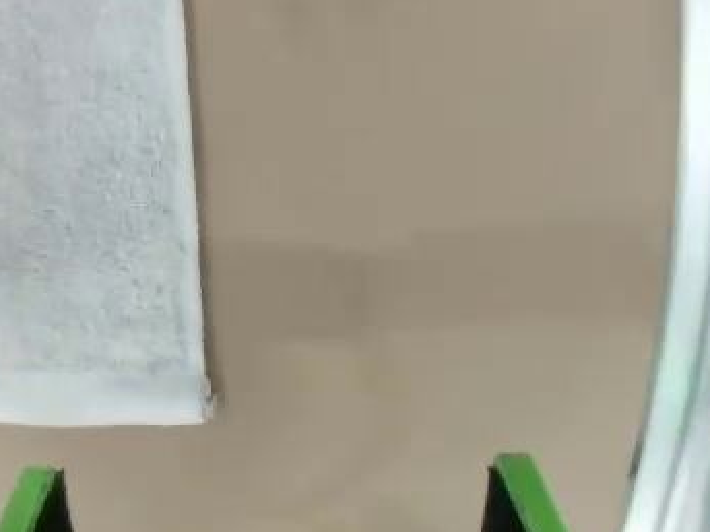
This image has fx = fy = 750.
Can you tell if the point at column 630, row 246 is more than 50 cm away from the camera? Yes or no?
No

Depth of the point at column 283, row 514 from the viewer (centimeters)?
Roughly 24.8 cm from the viewpoint.

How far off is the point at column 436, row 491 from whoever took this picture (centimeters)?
Depth: 25.0 cm.

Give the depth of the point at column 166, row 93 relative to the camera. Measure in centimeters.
It's 20.0 cm away.

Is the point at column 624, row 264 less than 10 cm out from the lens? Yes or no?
No

